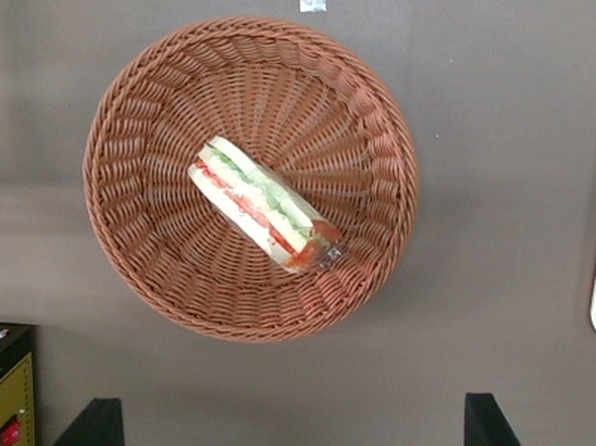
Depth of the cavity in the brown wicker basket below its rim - 5 centimeters
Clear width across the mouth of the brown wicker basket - 27 centimeters
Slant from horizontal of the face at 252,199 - 38 deg
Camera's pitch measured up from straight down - 15 deg
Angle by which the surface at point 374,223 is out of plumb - 36 deg
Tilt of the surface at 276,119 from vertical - 89 deg
